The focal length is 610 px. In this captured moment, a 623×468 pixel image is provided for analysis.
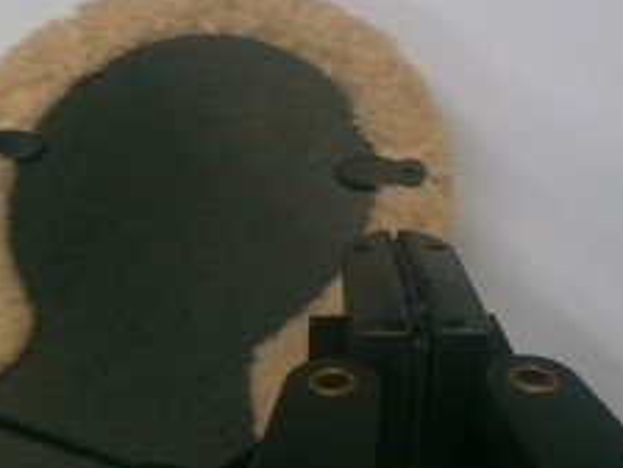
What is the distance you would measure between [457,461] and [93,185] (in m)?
0.110

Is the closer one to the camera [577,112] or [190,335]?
[190,335]

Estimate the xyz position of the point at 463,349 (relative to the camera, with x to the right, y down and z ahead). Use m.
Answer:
(0.019, 0.015, 0.076)

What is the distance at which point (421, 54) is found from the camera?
19.3 cm

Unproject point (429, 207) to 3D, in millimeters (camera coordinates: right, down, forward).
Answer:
(28, -6, 142)

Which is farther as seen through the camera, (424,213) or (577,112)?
(577,112)

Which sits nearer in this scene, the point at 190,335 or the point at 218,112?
the point at 190,335

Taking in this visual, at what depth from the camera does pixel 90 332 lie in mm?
136

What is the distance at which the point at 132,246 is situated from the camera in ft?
0.470

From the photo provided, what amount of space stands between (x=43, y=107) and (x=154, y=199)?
0.041 m

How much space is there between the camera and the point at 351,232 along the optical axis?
14.2 cm

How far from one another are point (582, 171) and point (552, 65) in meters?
0.038

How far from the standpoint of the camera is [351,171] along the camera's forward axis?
0.482ft

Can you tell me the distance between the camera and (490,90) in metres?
0.186

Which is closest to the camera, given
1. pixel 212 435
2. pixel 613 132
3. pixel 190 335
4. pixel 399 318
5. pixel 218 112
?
pixel 399 318

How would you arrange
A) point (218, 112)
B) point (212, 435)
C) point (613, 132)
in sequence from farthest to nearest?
point (613, 132) > point (218, 112) > point (212, 435)

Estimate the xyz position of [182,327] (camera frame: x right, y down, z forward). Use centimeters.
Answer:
(-2.8, 2.1, 13.5)

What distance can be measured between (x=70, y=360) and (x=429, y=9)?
0.497 ft

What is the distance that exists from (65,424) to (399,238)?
0.081 metres

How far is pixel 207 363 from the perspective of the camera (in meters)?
0.132

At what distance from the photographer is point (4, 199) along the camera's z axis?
0.150 meters

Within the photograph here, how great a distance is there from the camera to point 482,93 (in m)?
0.186

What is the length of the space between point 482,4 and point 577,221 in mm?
81
